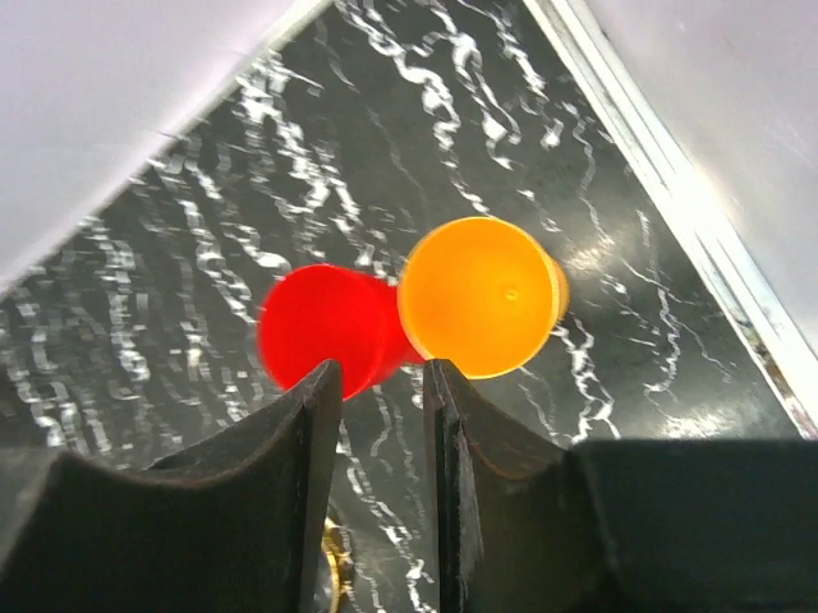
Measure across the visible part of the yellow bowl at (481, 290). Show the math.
True size ~ 8.4 cm
Edge pixels: (412, 253), (545, 342)
Size in pixels = sqrt((545 - 412)**2 + (342 - 253)**2) = 160 px
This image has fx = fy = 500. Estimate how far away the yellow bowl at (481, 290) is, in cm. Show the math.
Depth = focal length * true size / size in pixels = 500 * 8.4 / 160 = 26.2 cm
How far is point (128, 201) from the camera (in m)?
0.56
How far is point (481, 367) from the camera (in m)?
0.27
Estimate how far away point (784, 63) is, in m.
0.25
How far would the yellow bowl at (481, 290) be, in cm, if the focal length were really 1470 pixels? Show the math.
Depth = focal length * true size / size in pixels = 1470 * 8.4 / 160 = 77.2 cm
